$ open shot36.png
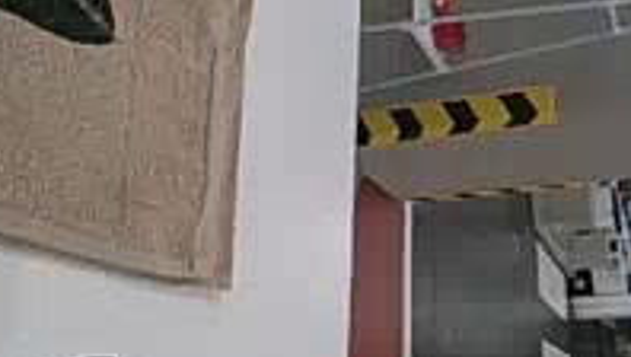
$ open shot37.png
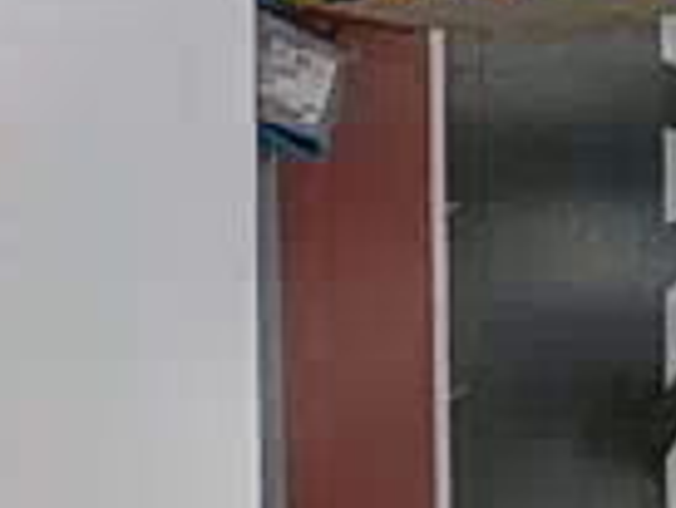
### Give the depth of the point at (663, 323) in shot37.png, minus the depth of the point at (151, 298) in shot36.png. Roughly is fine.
5.9 metres

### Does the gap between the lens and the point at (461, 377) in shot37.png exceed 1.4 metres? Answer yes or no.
yes

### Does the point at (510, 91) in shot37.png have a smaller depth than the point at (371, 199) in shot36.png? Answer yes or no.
no

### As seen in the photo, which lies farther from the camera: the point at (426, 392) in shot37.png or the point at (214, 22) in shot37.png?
the point at (426, 392) in shot37.png

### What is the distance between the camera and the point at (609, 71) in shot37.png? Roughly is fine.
5.0 metres

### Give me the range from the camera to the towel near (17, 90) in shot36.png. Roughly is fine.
0.3 metres

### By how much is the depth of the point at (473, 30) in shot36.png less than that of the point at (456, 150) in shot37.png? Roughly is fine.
0.8 metres

